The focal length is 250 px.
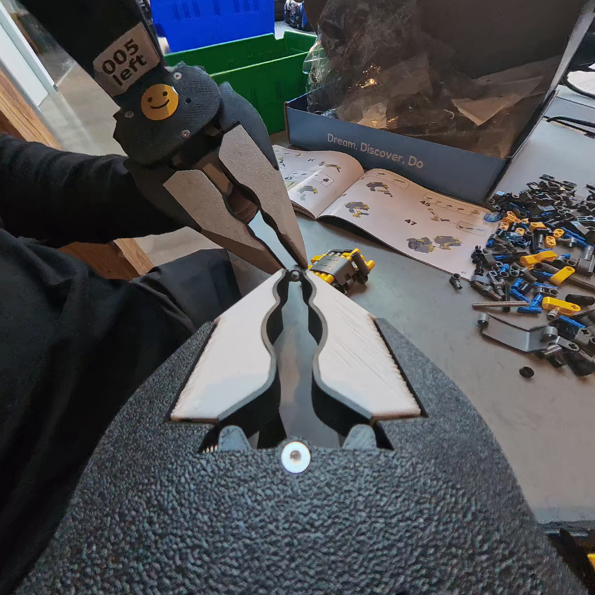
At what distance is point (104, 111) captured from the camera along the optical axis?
9.466 ft

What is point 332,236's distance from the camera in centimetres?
29.3

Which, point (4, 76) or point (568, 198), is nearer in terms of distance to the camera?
point (568, 198)

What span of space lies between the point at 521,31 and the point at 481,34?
40 mm

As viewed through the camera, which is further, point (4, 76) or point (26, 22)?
point (26, 22)

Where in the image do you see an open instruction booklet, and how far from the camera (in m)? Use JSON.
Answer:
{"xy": [386, 206], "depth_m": 0.302}

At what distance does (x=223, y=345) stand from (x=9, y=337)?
153mm

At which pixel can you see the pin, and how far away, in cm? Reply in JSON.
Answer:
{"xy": [294, 274], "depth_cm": 14.6}

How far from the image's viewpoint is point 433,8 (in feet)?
0.965

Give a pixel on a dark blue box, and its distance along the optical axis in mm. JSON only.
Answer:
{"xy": [402, 154], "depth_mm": 326}

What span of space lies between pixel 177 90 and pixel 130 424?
19.9 cm

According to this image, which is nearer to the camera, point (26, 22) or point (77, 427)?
point (77, 427)

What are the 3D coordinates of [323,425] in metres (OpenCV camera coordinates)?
(0.018, 0.090, 0.176)

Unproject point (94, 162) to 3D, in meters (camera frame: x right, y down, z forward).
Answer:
(-0.213, -0.141, 0.262)

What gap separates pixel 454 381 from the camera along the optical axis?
188 mm

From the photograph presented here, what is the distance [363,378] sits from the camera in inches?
2.89

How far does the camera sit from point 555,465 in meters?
0.154

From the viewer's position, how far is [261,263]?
6.21 inches

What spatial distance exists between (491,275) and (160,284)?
1.383ft

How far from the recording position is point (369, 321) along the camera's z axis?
0.096 metres
